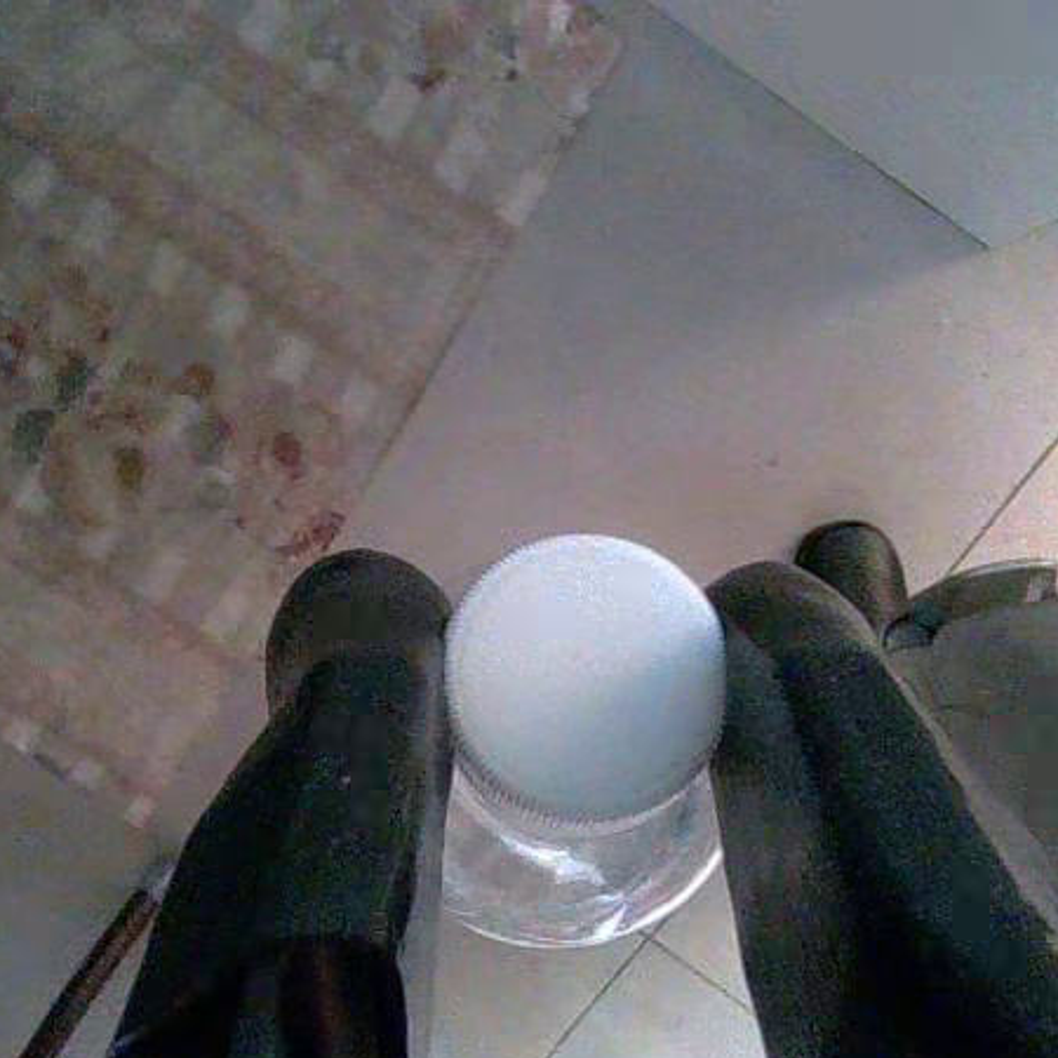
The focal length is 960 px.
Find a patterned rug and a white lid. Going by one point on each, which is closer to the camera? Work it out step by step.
Patterned rug: at (158, 252), depth ≈ 66.0 cm
White lid: at (586, 647), depth ≈ 8.8 cm
Comparison: 8.8 < 66.0
Closer to the camera: white lid
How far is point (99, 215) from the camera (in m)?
0.66
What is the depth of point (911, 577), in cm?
61.5
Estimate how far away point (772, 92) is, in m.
0.59
